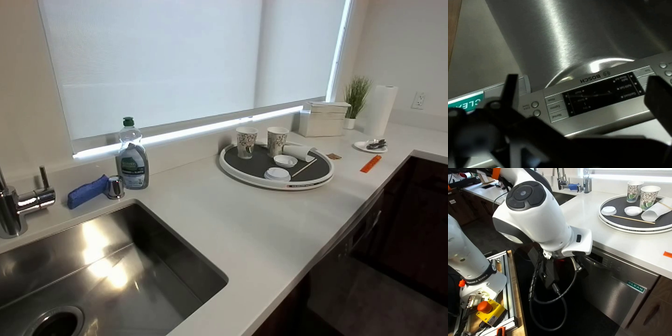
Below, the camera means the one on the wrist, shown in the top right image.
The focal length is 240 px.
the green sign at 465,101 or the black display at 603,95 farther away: the green sign
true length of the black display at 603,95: 120 millimeters
